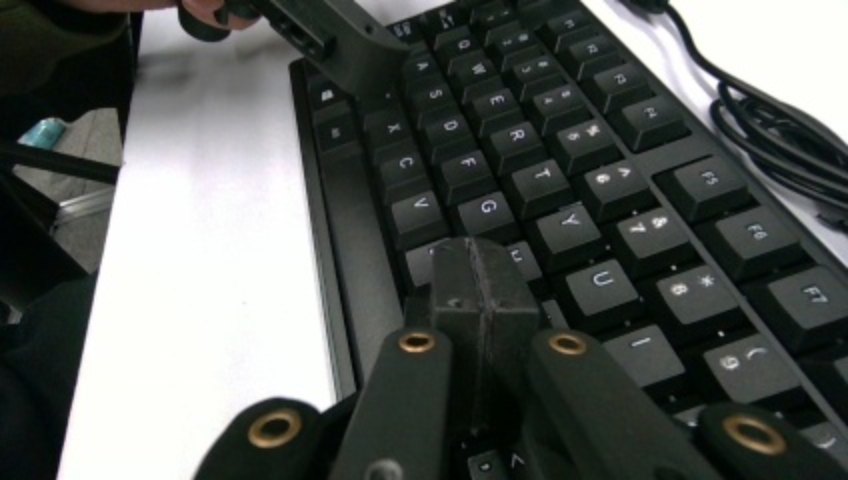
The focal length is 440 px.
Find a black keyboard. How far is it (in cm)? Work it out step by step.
Location: (529, 145)
Edge pixels: (304, 171), (828, 253)
Size in pixels = sqrt((828 - 304)**2 + (253 - 171)**2) = 530 px
Real size ~ 15.6 cm
Distance from the camera = focal length * real size / size in pixels = 440 * 15.6 / 530 = 13.0 cm
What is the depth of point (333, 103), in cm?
17.6
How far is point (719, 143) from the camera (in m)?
0.129
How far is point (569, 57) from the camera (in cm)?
16.0
